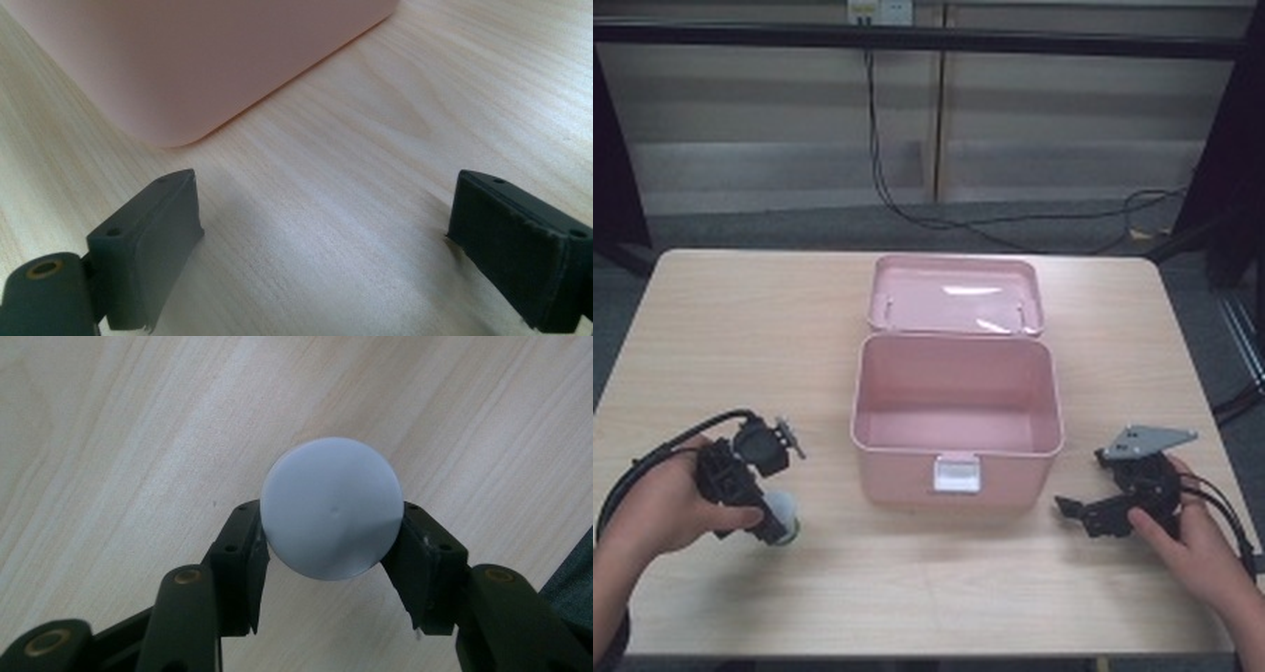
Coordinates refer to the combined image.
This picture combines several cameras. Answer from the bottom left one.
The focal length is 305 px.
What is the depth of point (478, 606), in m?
0.062
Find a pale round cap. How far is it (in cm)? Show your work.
Location: (332, 517)
Edges: (260, 509), (403, 509)
Span in pixels = 403 - 260 = 143 px
Real span ~ 4.1 cm
Depth = focal length * real span / span in pixels = 305 * 4.1 / 143 = 8.7 cm
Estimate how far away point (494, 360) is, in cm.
13.7
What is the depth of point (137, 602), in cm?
13.8
